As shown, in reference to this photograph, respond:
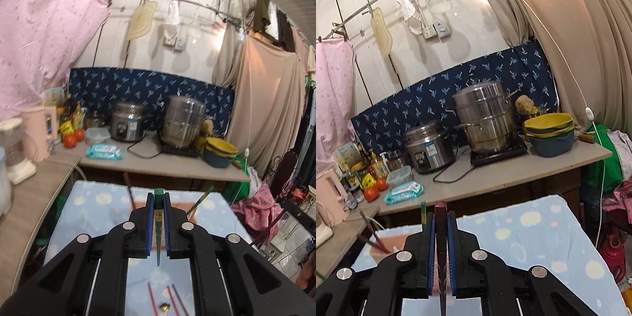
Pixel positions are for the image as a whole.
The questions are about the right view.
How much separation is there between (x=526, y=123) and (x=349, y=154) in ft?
3.843

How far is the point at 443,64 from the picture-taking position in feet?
3.998

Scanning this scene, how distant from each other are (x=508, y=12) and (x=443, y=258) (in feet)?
4.437

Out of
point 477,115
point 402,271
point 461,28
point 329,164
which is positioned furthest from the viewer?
point 461,28

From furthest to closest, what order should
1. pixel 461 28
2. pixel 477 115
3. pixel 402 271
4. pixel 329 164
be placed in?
pixel 461 28
pixel 329 164
pixel 477 115
pixel 402 271

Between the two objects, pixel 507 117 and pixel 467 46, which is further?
pixel 467 46

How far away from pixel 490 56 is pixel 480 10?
1.371 ft

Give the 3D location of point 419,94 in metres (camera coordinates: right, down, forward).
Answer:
(-0.342, -0.419, 1.176)

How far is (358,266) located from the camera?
46.1 centimetres

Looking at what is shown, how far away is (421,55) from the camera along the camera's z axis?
3.918 feet

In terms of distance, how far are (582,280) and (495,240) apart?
0.257 metres

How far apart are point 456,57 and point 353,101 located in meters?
0.867

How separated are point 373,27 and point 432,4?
0.452 meters

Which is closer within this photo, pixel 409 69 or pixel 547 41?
pixel 547 41

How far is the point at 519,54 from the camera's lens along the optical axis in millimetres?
1053

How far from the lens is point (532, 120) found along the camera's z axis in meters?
0.911

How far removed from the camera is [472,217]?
60.4 centimetres

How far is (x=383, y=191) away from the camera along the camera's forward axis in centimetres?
101.0

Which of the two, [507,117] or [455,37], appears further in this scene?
[455,37]

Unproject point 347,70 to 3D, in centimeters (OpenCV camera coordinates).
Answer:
(-91.5, -69.0, 112.2)

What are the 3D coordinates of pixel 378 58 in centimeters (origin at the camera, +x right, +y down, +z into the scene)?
(-68.4, -77.1, 118.6)

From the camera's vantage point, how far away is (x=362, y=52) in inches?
45.69

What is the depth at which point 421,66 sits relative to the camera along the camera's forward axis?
121.9cm
